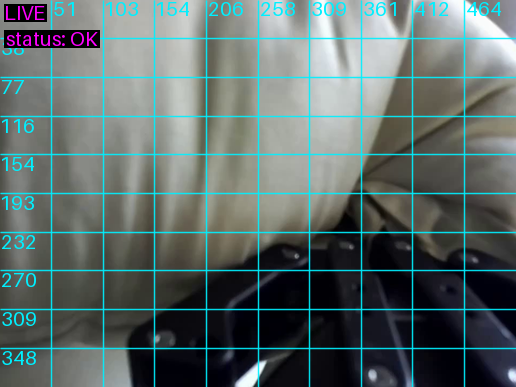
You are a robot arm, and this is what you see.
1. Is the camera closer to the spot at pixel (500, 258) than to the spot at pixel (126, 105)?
No.
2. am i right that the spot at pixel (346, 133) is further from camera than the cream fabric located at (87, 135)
Yes.
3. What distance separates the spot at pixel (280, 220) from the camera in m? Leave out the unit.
0.119
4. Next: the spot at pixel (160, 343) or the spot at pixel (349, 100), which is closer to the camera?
spot at pixel (160, 343)
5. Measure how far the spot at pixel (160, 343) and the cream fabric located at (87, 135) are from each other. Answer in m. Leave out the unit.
0.048
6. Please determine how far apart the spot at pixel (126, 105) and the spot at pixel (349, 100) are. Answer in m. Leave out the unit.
0.063
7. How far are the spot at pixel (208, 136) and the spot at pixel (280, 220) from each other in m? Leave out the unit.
0.035
